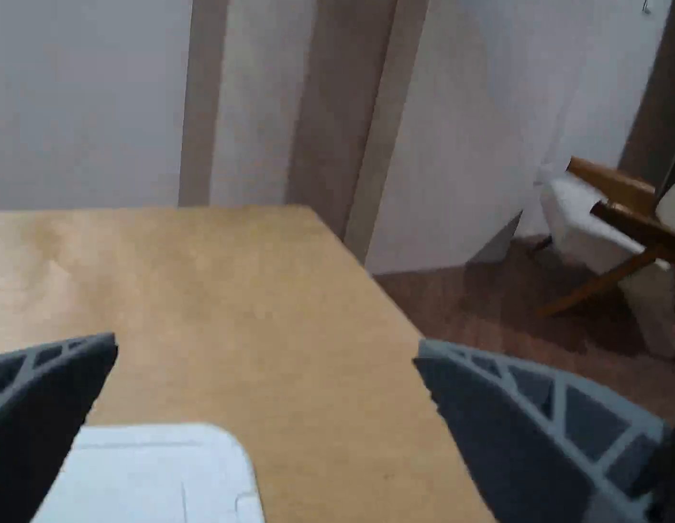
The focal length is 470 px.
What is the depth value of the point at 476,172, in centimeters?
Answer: 210.4
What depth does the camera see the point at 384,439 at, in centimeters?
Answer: 34.9
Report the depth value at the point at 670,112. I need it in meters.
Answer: 3.221
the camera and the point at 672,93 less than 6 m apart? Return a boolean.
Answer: True
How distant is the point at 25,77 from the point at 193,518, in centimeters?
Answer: 127.9
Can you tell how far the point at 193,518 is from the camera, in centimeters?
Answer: 25.4
